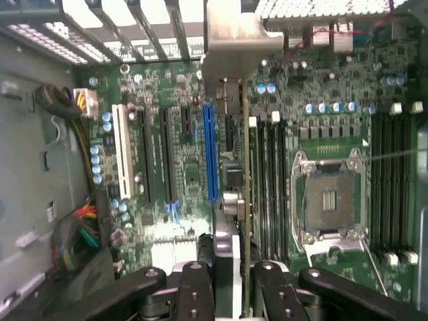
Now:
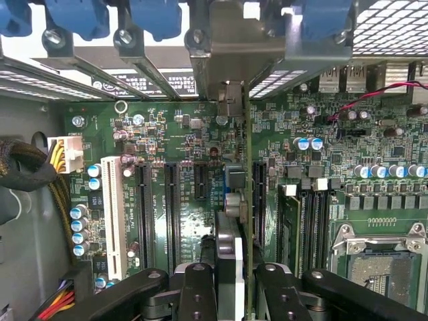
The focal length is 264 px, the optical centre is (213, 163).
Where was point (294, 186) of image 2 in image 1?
[254, 117]
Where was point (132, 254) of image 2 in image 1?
[138, 179]
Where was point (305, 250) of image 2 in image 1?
[269, 173]
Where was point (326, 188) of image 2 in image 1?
[279, 119]
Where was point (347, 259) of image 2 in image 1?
[303, 180]
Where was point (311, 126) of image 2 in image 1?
[267, 77]
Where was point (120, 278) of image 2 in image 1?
[129, 197]
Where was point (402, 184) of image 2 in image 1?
[340, 118]
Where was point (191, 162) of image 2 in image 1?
[179, 108]
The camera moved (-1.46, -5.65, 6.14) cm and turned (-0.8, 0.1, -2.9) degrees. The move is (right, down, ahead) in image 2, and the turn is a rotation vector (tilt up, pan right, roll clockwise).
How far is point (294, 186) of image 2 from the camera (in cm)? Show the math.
In image 1: (254, 117)
Lens distortion: small
With the camera's turn undone = (254, 117) rotated by (0.8, -0.1, 2.9) degrees = (256, 115)
Shift in y = 115 − 186 = -71 px
Pixels from centre = 115 − 163 = -48 px
Depth = (focal length × move down − pixels from centre × move ahead) ÷ shift = (264 × (-5.65) − (-48) × 6.14) ÷ (-71) = (-1491.6 − (-294.72)) ÷ (-71) = -1196.88 ÷ (-71) = 16.9 cm
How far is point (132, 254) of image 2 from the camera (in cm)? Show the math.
In image 1: (138, 179)
Lens distortion: small
With the camera's turn undone = (138, 179) rotated by (0.8, -0.1, 2.9) degrees = (137, 171)
Shift in y = 171 − 254 = -83 px
Pixels from centre = 171 − 163 = 8 px
Depth = (focal length × move down − pixels from centre × move ahead) ÷ shift = (264 × (-5.65) − 8 × 6.14) ÷ (-83) = (-1491.6 − 49.12) ÷ (-83) = -1540.72 ÷ (-83) = 18.6 cm
